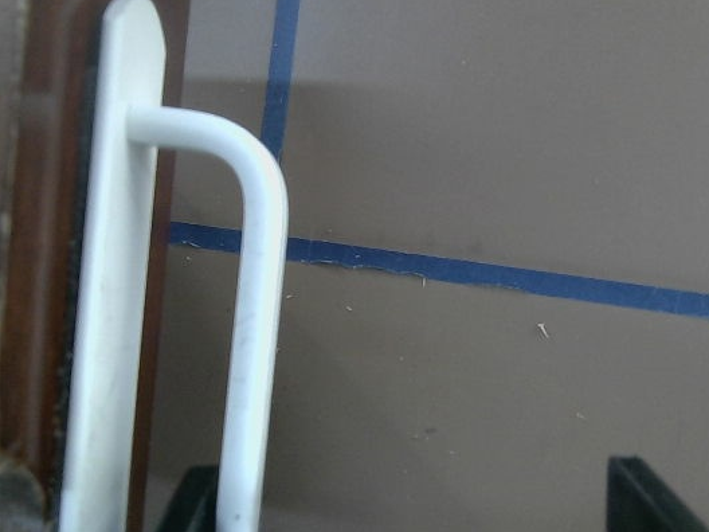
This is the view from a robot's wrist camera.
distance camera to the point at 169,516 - 12.4cm
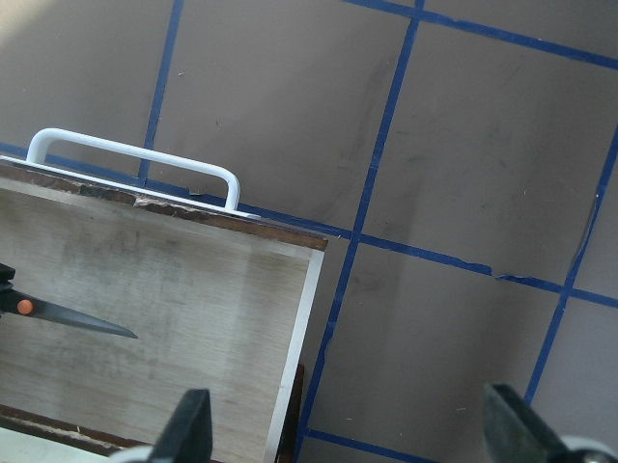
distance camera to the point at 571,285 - 48.1cm
